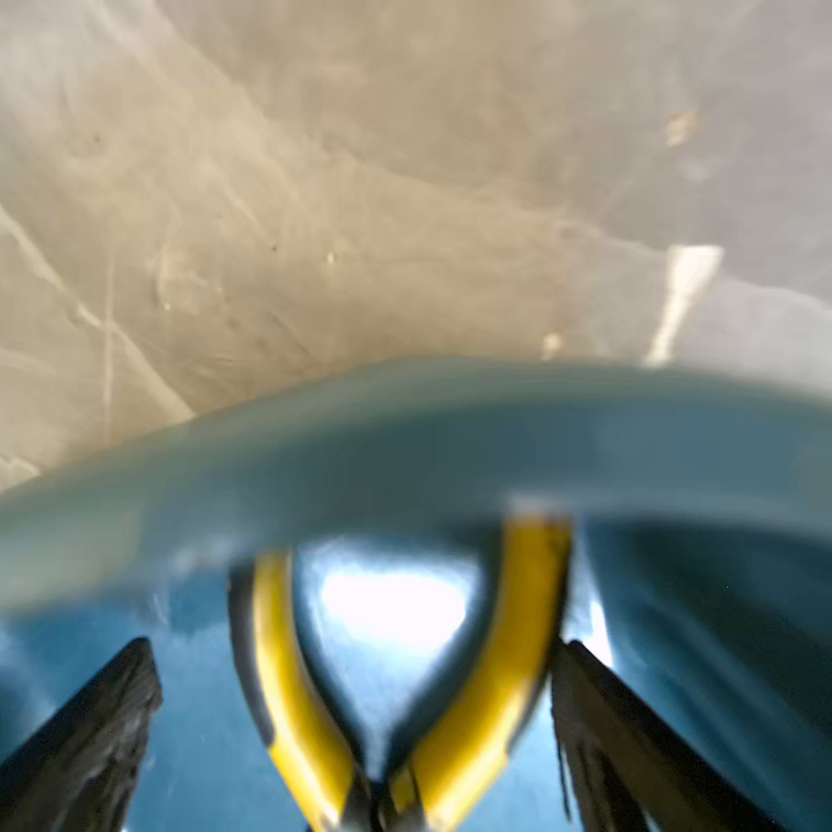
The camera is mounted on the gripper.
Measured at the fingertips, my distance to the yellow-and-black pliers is 2.5 centimetres.
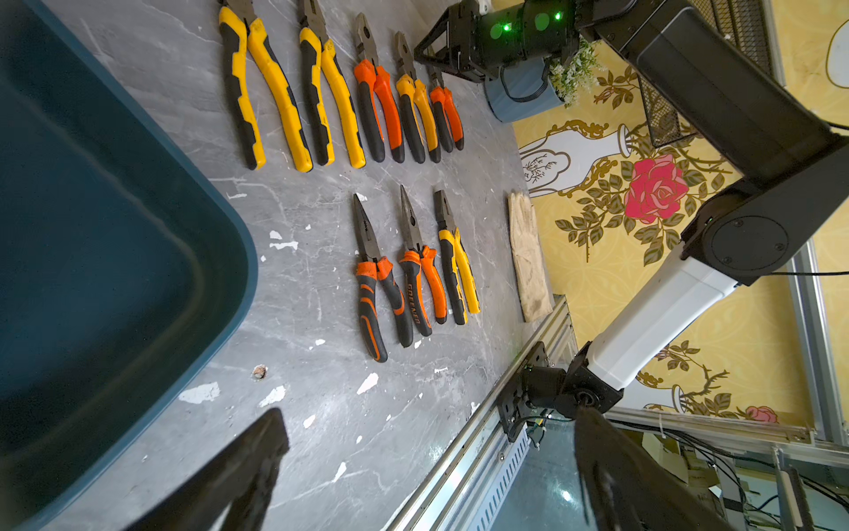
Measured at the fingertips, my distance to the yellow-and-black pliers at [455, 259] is 33.1 centimetres.
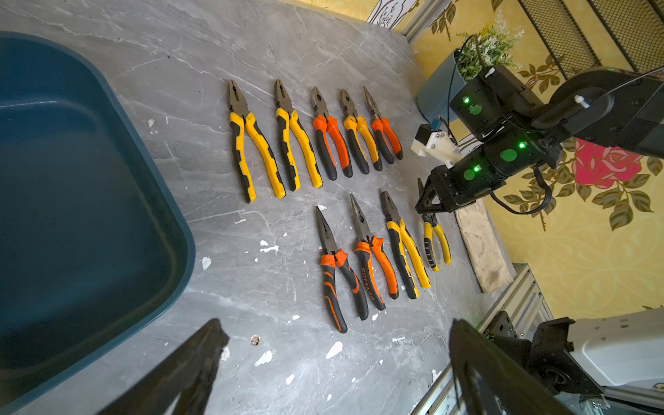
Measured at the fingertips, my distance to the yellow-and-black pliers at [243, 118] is 30.3 centimetres.
